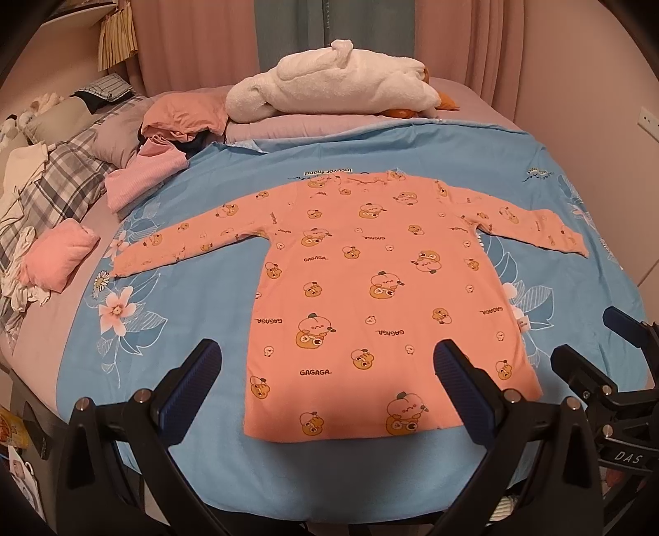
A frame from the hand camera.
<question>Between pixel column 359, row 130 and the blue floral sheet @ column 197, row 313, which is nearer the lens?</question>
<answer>the blue floral sheet @ column 197, row 313</answer>
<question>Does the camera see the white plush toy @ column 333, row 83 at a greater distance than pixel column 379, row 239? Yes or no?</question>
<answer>yes</answer>
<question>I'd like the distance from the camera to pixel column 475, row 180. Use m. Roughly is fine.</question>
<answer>0.49 m</answer>
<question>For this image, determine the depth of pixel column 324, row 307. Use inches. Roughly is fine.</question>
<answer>12 in</answer>
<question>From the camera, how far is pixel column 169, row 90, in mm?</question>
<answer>981 mm</answer>
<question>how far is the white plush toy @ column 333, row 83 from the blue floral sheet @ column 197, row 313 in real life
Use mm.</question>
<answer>580 mm</answer>
